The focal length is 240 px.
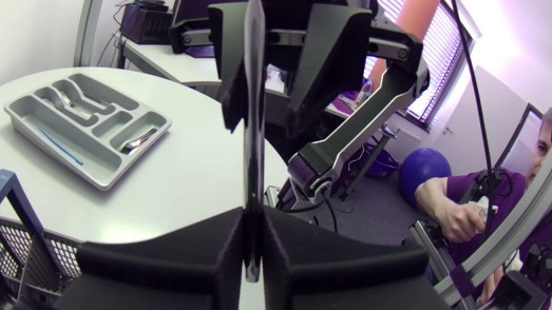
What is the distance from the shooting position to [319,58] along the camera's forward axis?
3.24 inches

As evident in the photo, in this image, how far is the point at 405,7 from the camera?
1.78 meters

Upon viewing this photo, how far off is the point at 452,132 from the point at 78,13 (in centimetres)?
387.4

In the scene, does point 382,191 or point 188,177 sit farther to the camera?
point 382,191

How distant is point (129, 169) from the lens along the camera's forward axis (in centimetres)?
40.8

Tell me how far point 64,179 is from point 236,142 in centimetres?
45.6

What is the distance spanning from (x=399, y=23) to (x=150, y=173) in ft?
8.07

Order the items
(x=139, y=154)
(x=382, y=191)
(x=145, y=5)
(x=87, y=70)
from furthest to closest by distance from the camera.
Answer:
1. (x=382, y=191)
2. (x=145, y=5)
3. (x=87, y=70)
4. (x=139, y=154)

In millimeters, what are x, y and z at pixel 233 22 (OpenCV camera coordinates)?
(-19, -62, 98)

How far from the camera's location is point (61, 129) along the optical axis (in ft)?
1.17

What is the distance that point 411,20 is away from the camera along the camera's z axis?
1.78 metres

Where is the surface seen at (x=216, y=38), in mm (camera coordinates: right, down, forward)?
(-33, -68, 124)

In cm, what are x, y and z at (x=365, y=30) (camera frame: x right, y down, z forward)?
(4.8, -6.3, 10.5)

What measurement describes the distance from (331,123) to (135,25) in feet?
5.26

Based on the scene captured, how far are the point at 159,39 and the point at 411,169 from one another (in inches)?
107.37

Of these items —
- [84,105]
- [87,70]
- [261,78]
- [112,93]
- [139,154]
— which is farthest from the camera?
[87,70]

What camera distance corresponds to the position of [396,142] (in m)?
3.02

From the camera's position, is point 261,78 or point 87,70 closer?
point 261,78

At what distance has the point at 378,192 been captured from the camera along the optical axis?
2.44 meters

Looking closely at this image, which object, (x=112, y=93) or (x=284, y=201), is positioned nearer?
(x=284, y=201)

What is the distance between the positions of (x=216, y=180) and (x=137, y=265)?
0.48 metres

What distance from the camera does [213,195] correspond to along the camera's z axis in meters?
0.47

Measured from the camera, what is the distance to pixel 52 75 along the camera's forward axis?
1.610 ft
